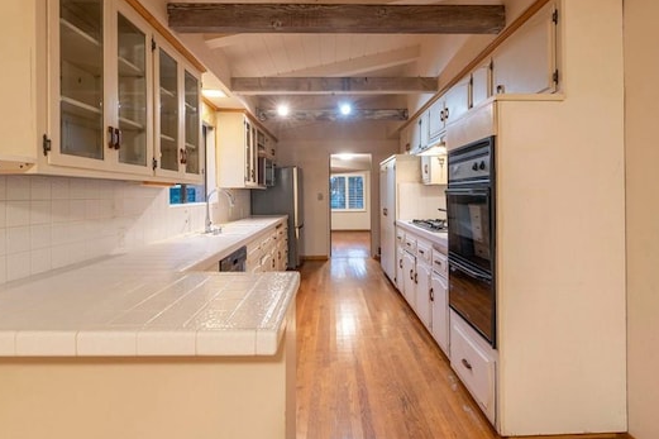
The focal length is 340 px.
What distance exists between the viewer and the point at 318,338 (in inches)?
118

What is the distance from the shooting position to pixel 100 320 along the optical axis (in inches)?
35.7

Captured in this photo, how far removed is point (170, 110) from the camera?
2132mm

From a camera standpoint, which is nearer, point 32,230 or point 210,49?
point 32,230

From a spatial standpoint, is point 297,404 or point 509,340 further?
point 297,404

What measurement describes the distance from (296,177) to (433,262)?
3344 mm

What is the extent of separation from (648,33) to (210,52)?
2737 mm

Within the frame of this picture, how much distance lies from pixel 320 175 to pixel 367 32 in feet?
14.2

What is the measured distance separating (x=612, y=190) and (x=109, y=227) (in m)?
2.63

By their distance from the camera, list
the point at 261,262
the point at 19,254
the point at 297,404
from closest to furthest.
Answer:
the point at 19,254 < the point at 297,404 < the point at 261,262

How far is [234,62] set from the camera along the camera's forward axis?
10.8 ft

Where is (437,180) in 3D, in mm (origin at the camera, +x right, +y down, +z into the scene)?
(1198, -445, 3839)

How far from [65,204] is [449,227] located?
7.13ft

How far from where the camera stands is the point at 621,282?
171cm

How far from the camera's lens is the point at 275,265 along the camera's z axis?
431cm

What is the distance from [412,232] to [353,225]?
7.18 metres

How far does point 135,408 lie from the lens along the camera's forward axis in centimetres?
98

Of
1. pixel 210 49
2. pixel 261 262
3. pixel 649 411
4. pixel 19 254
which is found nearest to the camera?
pixel 19 254

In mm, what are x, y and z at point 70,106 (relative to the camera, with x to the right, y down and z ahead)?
(-994, -433, 1292)

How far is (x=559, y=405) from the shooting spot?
1760 mm

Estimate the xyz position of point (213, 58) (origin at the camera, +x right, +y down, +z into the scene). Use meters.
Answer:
(-0.96, -1.33, 2.78)

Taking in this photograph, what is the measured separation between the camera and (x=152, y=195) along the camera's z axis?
2381 mm

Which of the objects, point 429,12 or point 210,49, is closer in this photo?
point 429,12
